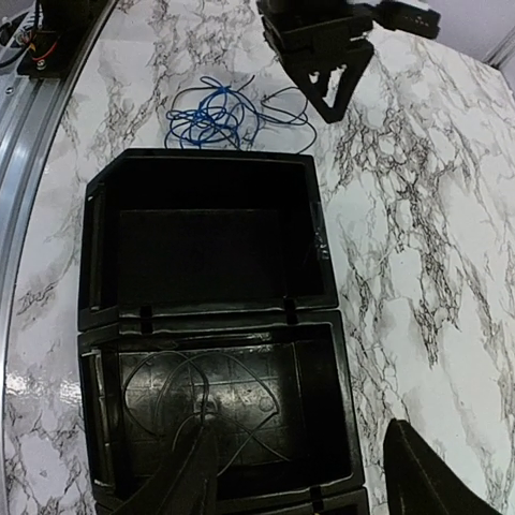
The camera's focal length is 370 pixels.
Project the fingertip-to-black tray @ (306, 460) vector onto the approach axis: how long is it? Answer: About 10.1 cm.
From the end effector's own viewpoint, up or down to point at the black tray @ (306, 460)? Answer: Down.
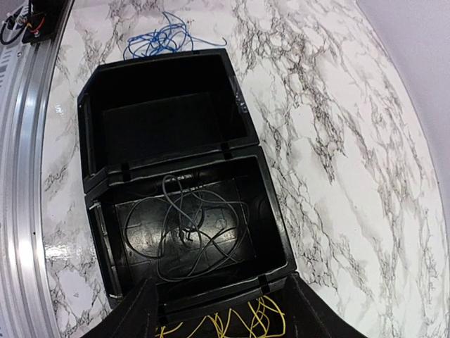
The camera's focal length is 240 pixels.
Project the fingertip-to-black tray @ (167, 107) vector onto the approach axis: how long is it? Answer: About 23.9 cm.
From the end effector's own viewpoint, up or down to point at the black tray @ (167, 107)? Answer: Up.
